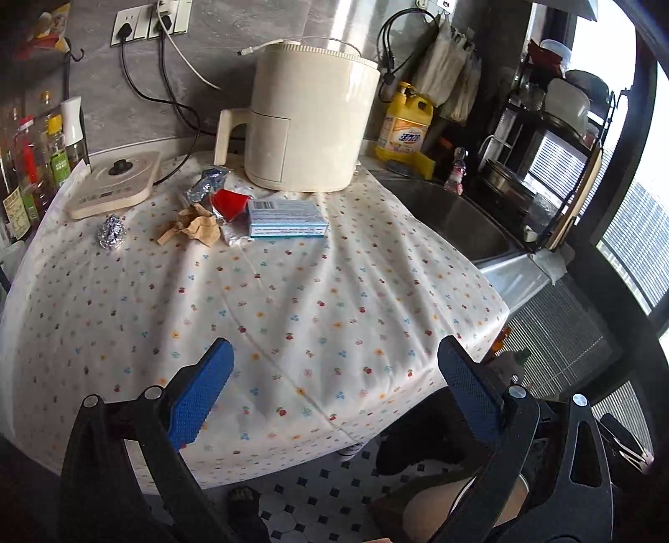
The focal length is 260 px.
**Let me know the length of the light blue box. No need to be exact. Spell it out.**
Eleven centimetres.

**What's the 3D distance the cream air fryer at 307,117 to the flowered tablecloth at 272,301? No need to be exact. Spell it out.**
Twenty-seven centimetres.

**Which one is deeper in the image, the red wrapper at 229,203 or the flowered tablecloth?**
The red wrapper.

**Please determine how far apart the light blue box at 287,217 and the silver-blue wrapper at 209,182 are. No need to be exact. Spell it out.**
Thirteen centimetres.

